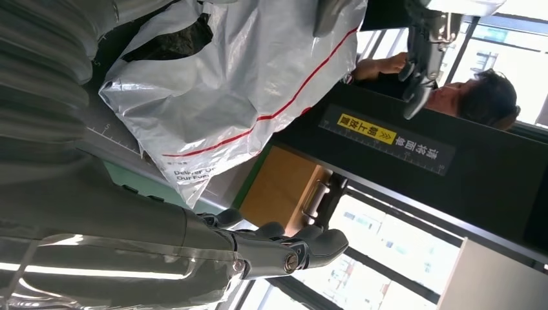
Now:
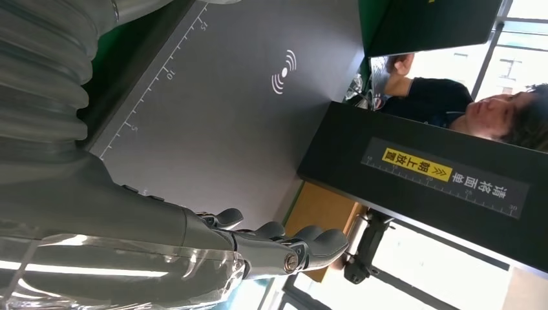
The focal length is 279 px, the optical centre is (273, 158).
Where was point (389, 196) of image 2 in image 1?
[341, 156]
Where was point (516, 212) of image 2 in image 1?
[443, 171]
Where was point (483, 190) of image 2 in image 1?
[419, 152]
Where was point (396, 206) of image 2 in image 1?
[346, 165]
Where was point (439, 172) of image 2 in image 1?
[385, 136]
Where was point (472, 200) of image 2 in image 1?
[409, 160]
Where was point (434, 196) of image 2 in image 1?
[379, 157]
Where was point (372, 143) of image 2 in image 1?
[330, 108]
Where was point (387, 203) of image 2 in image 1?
[338, 162]
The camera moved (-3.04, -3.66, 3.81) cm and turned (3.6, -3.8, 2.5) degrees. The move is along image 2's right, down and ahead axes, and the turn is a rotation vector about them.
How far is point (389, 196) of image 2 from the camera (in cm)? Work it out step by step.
Same point in image 1: (341, 156)
Lens distortion: small
Without the rotation = (341, 156) rotated by (-3.6, 3.8, -2.5) degrees = (361, 170)
Disparity in x = 361 - 389 = -28 px
Pixels from centre = 361 - 273 = 88 px
Depth = (focal length * move right - pixels from centre * move ahead) / disparity = (279 * (-3.04) - 88 * 3.81) / (-28) = (-848.16 - 335.28) / (-28) = -1183.44 / (-28) = 42.3 cm
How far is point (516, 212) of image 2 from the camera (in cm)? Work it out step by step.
Same point in image 1: (443, 171)
Lens distortion: small
Without the rotation = (443, 171) rotated by (-3.6, 3.8, -2.5) degrees = (471, 181)
Disparity in x = 471 - 516 = -45 px
Pixels from centre = 471 - 273 = 198 px
Depth = (focal length * move right - pixels from centre * move ahead) / disparity = (279 * (-3.04) - 198 * 3.81) / (-45) = (-848.16 - 754.38) / (-45) = -1602.54 / (-45) = 35.6 cm
